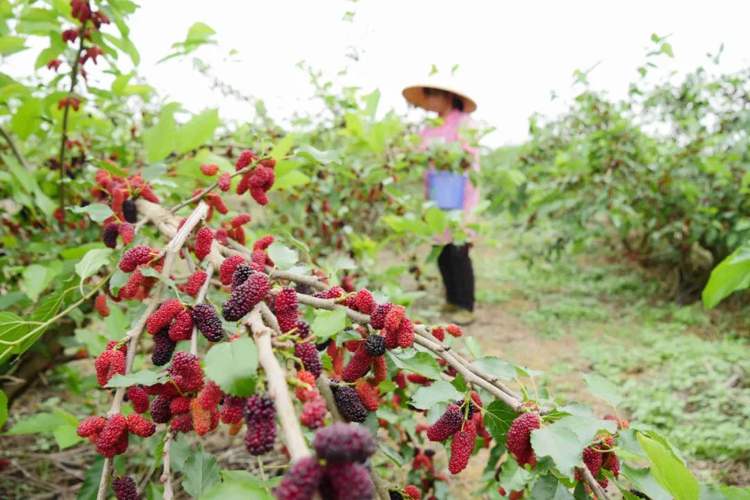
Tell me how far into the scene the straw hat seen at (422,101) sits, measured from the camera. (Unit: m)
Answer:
roughly 4.028 meters
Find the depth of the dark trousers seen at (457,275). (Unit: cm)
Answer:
roughly 430.9 centimeters
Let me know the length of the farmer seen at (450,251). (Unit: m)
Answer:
roughly 1.579 meters
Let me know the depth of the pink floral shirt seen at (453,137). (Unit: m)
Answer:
roughly 3.957 meters
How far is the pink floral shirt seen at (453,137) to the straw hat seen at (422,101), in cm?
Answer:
roughly 32.9 centimeters
